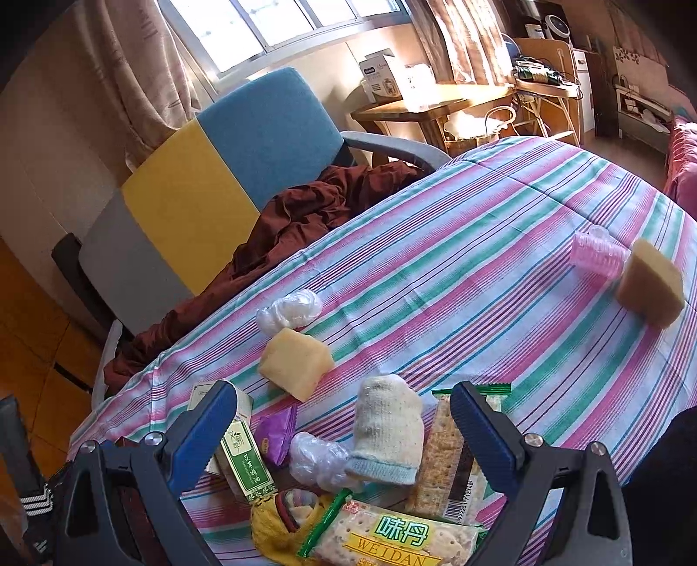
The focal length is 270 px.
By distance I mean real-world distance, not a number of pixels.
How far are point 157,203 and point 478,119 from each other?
44.91 inches

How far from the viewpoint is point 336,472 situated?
16.0 centimetres

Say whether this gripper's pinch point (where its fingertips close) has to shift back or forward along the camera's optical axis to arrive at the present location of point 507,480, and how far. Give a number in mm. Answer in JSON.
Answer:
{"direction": "back", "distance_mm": 74}

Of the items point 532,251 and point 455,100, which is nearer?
point 532,251

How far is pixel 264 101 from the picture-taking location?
2.157 ft

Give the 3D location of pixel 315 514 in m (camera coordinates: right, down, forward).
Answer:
(-0.019, 0.147, 0.144)

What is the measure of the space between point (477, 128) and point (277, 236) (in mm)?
774

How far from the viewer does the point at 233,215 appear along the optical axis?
0.795 metres

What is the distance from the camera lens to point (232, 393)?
10.4 centimetres

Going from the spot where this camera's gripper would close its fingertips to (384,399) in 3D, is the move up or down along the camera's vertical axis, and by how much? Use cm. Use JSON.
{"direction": "down", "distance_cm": 2.6}

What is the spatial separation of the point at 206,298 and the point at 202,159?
1.853ft

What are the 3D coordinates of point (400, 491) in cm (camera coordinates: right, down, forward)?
(4.2, 13.8, 15.9)

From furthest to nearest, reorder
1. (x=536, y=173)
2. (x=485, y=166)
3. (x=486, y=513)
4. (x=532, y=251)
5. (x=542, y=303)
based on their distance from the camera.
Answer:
(x=485, y=166)
(x=536, y=173)
(x=532, y=251)
(x=542, y=303)
(x=486, y=513)

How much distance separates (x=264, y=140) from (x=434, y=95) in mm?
643

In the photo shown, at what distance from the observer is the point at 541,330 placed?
18.4 centimetres

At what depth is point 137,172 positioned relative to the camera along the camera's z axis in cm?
64.1

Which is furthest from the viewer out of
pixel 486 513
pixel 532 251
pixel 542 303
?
pixel 532 251

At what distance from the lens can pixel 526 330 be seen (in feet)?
0.630

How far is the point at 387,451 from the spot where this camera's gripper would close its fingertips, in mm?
62

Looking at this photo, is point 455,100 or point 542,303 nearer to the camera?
point 542,303

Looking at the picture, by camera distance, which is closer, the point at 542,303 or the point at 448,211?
the point at 542,303

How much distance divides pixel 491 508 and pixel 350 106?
1.358 meters

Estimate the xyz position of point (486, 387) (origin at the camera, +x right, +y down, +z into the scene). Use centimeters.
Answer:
(10.6, 6.1, 17.0)

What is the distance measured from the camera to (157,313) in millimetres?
871

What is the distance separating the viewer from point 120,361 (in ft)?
1.658

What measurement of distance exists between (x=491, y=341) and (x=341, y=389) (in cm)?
14.2

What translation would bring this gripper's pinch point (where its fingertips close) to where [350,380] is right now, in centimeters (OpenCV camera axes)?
(0.6, 3.5, 11.3)
